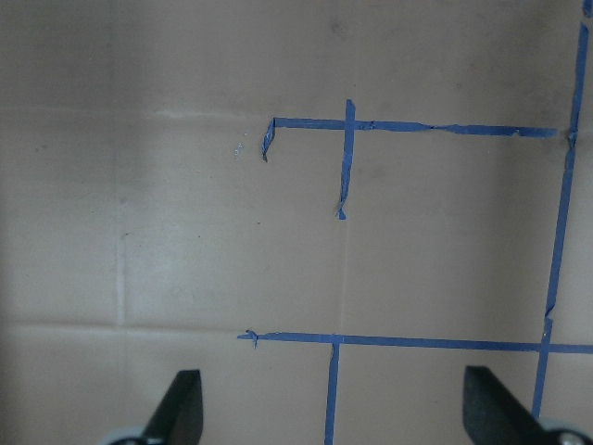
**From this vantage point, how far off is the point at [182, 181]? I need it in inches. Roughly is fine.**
19

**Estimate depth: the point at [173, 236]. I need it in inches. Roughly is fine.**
19

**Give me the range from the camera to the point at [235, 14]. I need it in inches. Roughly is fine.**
18

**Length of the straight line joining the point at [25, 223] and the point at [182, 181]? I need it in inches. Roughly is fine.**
7

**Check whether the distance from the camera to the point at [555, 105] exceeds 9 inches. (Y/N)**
Y

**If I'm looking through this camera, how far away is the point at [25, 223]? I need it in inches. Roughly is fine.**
19

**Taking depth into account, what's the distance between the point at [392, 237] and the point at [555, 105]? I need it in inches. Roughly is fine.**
9

